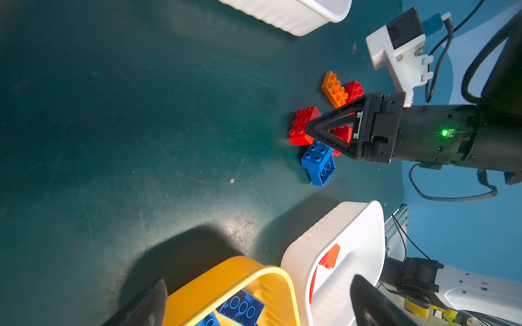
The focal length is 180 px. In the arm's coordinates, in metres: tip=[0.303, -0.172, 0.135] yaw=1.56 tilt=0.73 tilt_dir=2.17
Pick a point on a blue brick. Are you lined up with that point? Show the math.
Blue brick: pixel (242, 308)
Where the gripper would land if lowered straight down: (185, 221)
Error right in the image ~ 0.057 m
Error up in the image ~ -0.104 m
Image right, in the arm's axes = (cos(yaw), sin(yaw)) = (cos(1.56), sin(1.56)) = (0.011, 1.000)
Image up, in the arm's axes = (-sin(yaw), cos(yaw)) = (-1.000, 0.011)
Move = error right * image right + error up * image up = 0.057 * (0.011, 1.000) + (-0.104) * (-1.000, 0.011) = (0.105, 0.056) m
New position = tip + move = (0.303, -0.172) + (0.105, 0.056) = (0.408, -0.116) m
Length of the move = sqrt(0.105**2 + 0.056**2) = 0.119 m
Lined up (within 0.02 m)? 0.119 >= 0.02, so no
